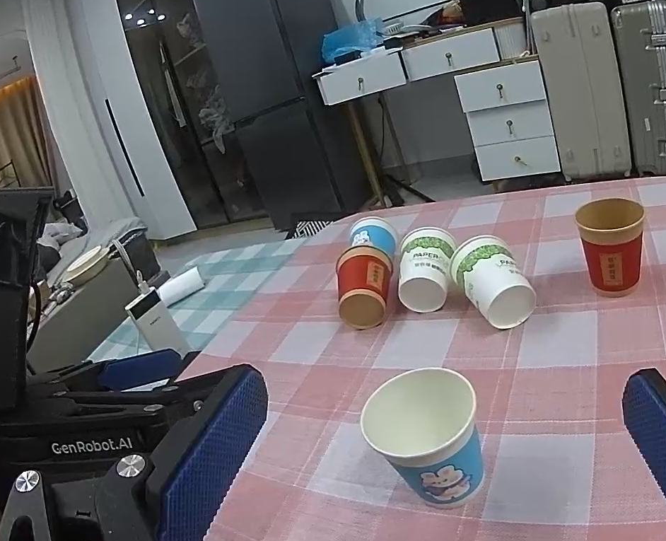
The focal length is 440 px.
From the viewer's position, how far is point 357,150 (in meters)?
2.263

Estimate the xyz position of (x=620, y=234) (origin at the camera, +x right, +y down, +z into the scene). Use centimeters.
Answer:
(25.7, -3.2, 33.0)

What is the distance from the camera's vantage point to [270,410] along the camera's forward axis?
17.69 inches

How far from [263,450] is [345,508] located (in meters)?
0.121

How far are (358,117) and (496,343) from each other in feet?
6.615

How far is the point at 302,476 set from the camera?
35.1cm

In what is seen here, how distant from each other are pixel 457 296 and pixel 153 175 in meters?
2.931

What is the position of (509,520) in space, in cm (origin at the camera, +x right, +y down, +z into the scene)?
(10.6, 16.9, 23.8)

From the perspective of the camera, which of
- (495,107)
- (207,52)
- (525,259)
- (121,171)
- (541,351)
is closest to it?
(541,351)

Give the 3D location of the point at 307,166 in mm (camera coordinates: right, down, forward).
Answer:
(-143, -520, 2170)

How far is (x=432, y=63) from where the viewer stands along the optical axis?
159.7 centimetres

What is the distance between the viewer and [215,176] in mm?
2707

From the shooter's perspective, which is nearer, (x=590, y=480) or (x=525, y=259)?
(x=590, y=480)

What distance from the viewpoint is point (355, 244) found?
1.928 feet

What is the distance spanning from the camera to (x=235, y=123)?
224.4cm

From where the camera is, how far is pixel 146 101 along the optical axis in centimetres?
264.0

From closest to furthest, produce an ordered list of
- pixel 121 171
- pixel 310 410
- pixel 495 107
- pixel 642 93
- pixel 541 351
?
pixel 541 351, pixel 310 410, pixel 642 93, pixel 495 107, pixel 121 171

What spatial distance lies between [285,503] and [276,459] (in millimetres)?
56

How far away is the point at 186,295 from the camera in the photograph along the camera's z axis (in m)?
1.120

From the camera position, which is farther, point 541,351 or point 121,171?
point 121,171

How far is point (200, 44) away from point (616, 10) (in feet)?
7.089

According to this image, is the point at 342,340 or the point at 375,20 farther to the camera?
the point at 375,20

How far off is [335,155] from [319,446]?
74.98 inches
